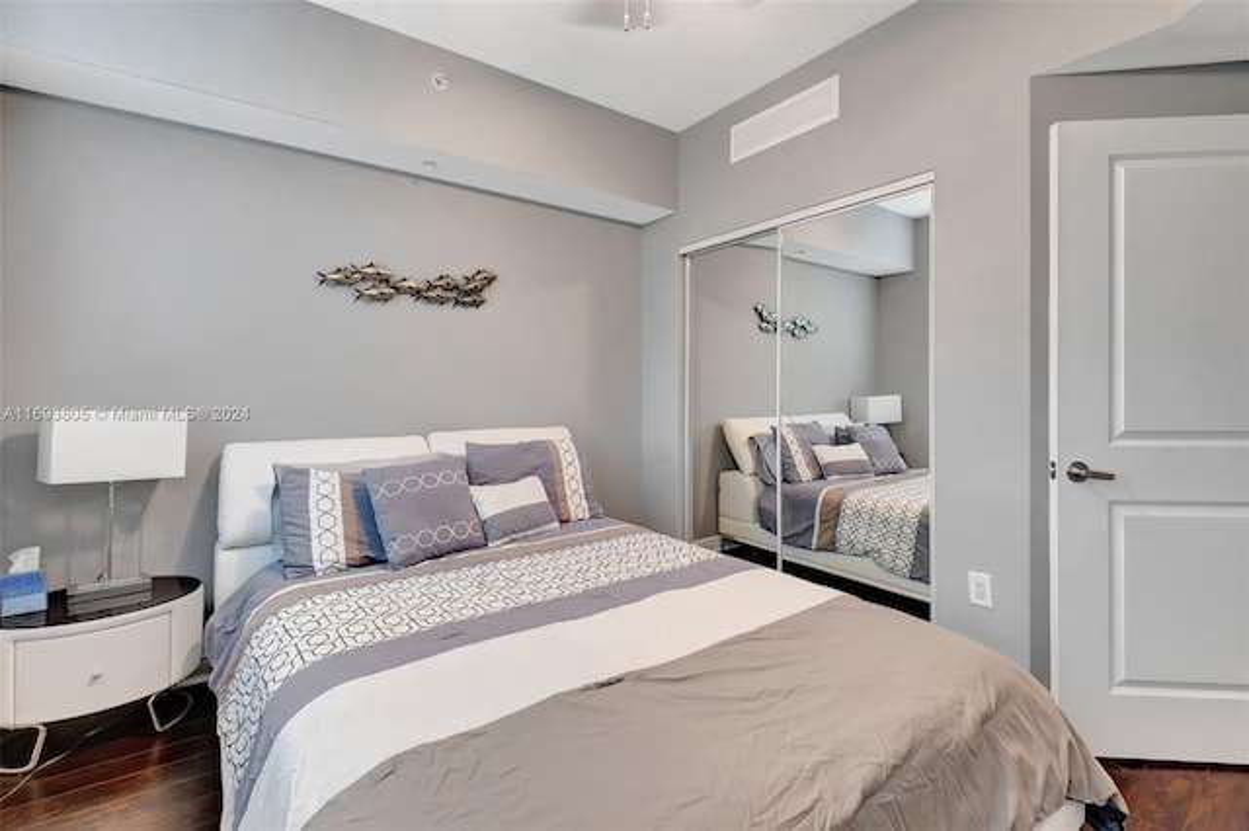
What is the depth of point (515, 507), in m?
2.40
